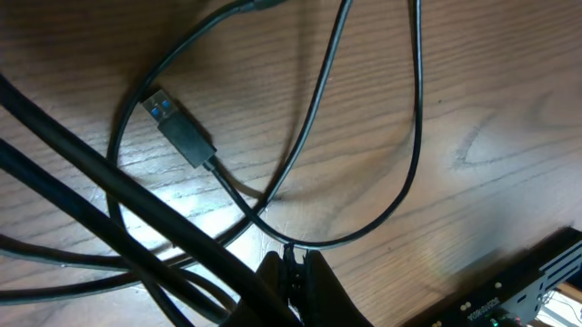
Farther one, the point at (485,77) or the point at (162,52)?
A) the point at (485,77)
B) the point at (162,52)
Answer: A)
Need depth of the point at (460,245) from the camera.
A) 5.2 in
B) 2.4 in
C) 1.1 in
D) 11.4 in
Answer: D)
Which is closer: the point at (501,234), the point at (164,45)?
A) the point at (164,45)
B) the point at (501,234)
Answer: A)
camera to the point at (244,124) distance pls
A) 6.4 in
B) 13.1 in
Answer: A)
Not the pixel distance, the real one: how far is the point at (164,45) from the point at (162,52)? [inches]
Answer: 0.1 in
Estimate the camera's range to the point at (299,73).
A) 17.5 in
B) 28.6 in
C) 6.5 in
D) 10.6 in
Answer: C)
